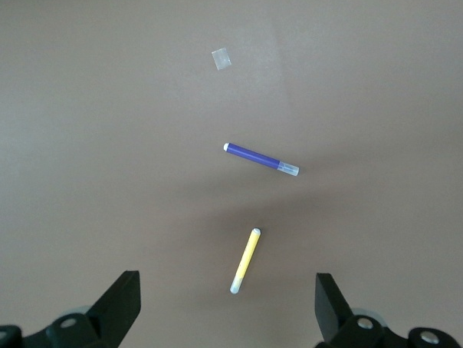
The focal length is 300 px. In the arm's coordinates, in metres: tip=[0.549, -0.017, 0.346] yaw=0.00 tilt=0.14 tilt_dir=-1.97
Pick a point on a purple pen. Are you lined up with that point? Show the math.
Purple pen: at (262, 157)
Spot straight below the gripper: (253, 159)
Offset right in the picture: about 0.016 m
Offset up in the picture: about 0.002 m
Picture right, in the arm's axes = (cos(yaw), sin(yaw)) = (cos(0.00), sin(0.00)) = (1.000, 0.000)
Picture up, in the arm's axes = (-sin(yaw), cos(yaw)) = (0.000, 1.000)
Move = offset right * picture right + offset up * picture up = 0.016 * (1.000, 0.000) + 0.002 * (0.000, 1.000) = (0.016, 0.002) m
Goal = tip + move = (0.549, -0.017) + (0.016, 0.002) = (0.565, -0.015) m
Distance to move = sqrt(0.016^2 + 0.002^2) = 0.016 m
Lined up (within 0.02 m)? 0.016 < 0.02, so yes
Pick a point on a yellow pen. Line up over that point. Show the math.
Yellow pen: at (245, 261)
Spot straight below the gripper: (253, 159)
Offset right in the picture: about -0.015 m
Offset up in the picture: about -0.185 m
Picture right, in the arm's axes = (cos(yaw), sin(yaw)) = (cos(0.00), sin(0.00)) = (1.000, 0.000)
Picture up, in the arm's axes = (-sin(yaw), cos(yaw)) = (0.000, 1.000)
Move = offset right * picture right + offset up * picture up = -0.015 * (1.000, 0.000) + (-0.185) * (0.000, 1.000) = (-0.015, -0.185) m
Goal = tip + move = (0.549, -0.017) + (-0.015, -0.185) = (0.534, -0.202) m
Distance to move = sqrt((-0.015)^2 + (-0.185)^2) = 0.186 m
Lined up already (within 0.02 m)? 0.186 >= 0.02, so no
